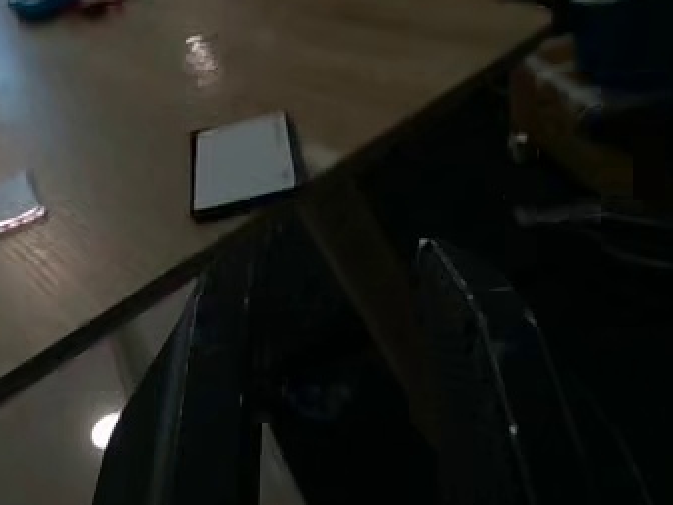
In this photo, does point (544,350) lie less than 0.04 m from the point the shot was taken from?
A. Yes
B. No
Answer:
B.
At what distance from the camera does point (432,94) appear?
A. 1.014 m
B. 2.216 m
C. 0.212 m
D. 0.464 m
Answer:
D.
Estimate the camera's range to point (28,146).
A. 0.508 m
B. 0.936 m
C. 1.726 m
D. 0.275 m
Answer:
A.
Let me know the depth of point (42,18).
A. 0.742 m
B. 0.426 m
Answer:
A.
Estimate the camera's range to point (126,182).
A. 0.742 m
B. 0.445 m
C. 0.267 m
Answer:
B.
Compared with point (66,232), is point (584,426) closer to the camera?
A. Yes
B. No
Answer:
A.
